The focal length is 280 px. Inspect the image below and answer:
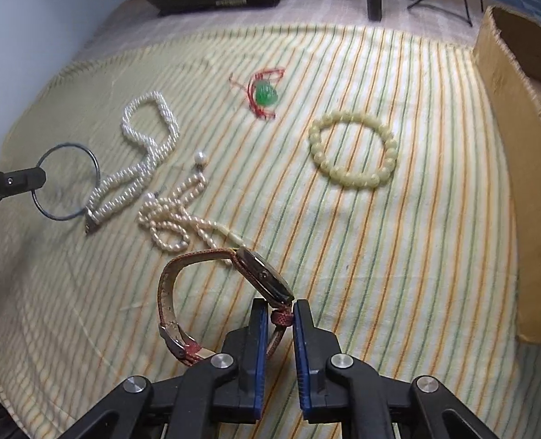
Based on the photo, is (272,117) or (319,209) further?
(272,117)

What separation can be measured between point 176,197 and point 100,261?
7.7 cm

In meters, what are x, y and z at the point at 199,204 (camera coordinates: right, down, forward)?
(-0.046, -0.010, 0.177)

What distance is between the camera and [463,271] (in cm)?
12.5

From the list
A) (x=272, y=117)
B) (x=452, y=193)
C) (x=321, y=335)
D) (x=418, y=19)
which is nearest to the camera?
(x=321, y=335)

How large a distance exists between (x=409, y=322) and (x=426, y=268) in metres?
0.03

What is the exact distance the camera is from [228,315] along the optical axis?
145 mm

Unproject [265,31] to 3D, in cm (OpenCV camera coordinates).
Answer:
(-0.6, -19.9, 25.0)

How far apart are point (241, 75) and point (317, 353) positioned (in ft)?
0.74

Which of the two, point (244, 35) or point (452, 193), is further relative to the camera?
point (244, 35)

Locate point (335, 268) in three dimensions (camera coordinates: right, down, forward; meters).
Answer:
(0.034, 0.025, 0.143)

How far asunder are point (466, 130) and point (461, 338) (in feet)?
0.46

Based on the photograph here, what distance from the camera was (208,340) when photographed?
142mm

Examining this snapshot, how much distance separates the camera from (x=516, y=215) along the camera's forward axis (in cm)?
12.4

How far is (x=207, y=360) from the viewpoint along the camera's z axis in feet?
0.25

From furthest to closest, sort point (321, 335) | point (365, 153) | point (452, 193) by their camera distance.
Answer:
point (365, 153) > point (452, 193) > point (321, 335)

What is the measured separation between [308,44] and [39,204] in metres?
0.32

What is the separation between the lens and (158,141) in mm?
214

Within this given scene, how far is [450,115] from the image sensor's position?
165 millimetres

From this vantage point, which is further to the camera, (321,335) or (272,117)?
(272,117)

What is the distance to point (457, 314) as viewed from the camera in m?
0.12

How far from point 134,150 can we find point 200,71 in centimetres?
10.1

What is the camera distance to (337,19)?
244 millimetres
